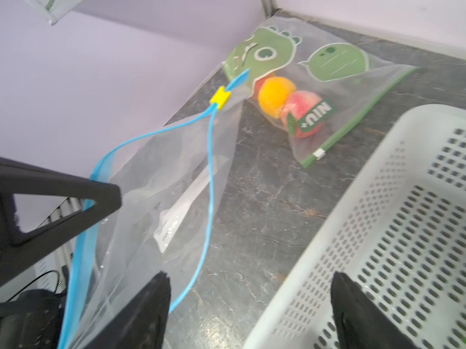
### Right or left: which way to slide the gripper toward the white basket at (451, 204)?
right

### The white basket at (451, 204): how far in front of the fingers, along the direction the hand points? Round it.
18 cm

